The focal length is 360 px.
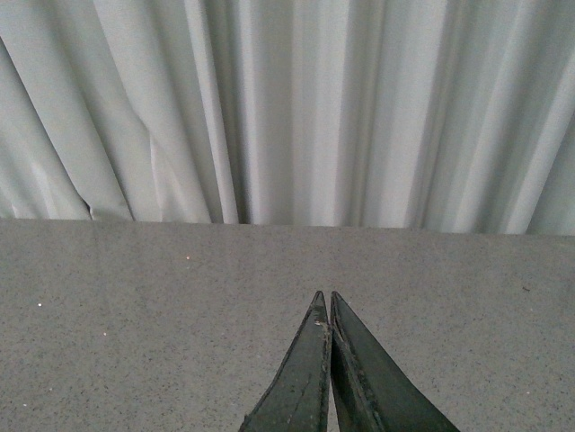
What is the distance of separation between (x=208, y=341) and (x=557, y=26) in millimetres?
650

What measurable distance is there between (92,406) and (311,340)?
399 millimetres

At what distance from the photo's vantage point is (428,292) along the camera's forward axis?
519 mm

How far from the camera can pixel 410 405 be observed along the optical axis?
2.42 inches

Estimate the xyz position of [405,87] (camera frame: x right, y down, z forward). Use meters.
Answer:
(0.187, -0.210, 0.565)

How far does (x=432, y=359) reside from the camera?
0.419 meters

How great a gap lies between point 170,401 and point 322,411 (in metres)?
0.376

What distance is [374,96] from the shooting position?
0.600 m

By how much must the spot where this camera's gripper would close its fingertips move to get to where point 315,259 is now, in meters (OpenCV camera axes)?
(0.038, 0.042, 0.492)

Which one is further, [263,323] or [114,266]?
[114,266]

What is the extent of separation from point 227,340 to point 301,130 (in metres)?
0.376

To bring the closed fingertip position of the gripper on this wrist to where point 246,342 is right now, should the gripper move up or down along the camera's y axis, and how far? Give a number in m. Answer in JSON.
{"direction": "down", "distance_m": 0.129}

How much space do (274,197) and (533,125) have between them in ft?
1.501

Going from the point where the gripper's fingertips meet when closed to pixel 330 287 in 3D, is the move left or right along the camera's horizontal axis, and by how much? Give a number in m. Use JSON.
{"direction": "right", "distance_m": 0.055}

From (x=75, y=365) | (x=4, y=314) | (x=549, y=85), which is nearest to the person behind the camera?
(x=75, y=365)

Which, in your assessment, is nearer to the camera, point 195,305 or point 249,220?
point 195,305

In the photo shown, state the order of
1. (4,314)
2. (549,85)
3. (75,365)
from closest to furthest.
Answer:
(75,365), (4,314), (549,85)

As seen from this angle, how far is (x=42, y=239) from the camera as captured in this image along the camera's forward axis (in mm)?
645

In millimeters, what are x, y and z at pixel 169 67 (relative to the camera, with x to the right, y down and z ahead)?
(-184, -236, 552)

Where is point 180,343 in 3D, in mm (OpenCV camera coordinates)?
(-134, 152, 442)

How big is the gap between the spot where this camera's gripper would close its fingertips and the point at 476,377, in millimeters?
393

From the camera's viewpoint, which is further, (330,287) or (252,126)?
(252,126)

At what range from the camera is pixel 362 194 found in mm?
699

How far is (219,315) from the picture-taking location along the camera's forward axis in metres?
0.484

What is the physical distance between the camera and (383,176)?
662mm

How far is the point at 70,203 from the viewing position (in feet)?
2.252

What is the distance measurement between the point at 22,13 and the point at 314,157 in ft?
1.536
